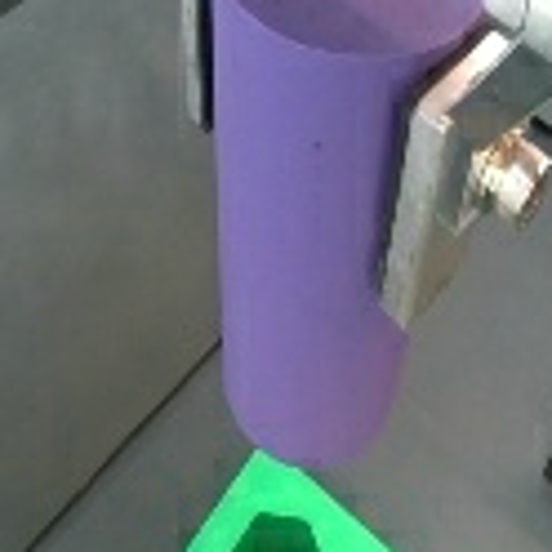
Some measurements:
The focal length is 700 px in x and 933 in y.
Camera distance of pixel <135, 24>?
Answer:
around 47 cm
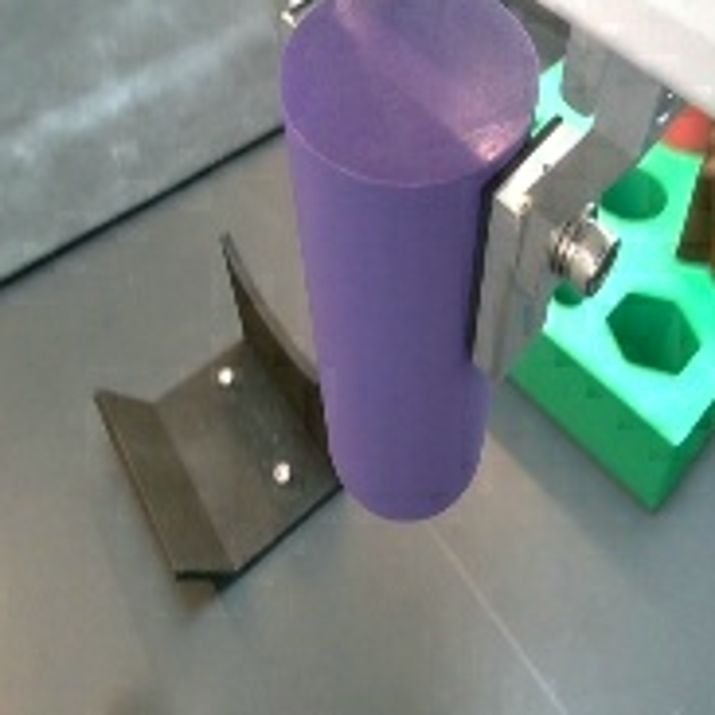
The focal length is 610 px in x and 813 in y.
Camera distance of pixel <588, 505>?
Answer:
around 35 cm
